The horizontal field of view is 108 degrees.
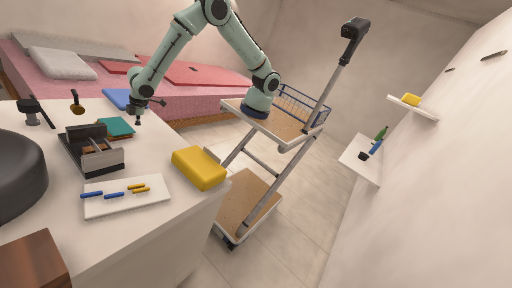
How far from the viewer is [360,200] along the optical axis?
1.94 m

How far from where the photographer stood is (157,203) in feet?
2.00

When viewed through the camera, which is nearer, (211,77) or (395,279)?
(395,279)

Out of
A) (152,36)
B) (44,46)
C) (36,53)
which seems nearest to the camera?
(36,53)

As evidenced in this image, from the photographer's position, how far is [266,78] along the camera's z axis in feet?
3.01

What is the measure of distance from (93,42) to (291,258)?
3109 mm

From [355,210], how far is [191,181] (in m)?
1.74

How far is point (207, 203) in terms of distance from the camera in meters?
0.73

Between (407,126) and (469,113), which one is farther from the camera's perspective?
(407,126)

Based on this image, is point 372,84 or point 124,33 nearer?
point 124,33

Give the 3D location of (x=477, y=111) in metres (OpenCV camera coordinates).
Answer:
(1.140, -0.167, 0.971)

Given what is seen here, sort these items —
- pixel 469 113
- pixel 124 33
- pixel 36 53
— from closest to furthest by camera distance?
pixel 469 113
pixel 36 53
pixel 124 33

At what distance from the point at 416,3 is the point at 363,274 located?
4.04m

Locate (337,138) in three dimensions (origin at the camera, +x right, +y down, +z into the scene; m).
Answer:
(1.839, -0.124, 4.258)

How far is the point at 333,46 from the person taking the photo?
3.89 meters

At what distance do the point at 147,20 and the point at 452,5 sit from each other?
416.6 cm

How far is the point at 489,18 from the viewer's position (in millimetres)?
2540

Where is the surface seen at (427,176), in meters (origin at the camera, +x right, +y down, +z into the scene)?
(0.905, 0.171, 0.995)

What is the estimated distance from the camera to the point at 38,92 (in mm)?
1301

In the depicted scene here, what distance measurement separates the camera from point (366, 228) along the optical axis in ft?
4.22

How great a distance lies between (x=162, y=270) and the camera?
2.593ft

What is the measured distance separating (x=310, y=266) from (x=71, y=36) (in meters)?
3.28

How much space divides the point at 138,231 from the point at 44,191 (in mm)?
278
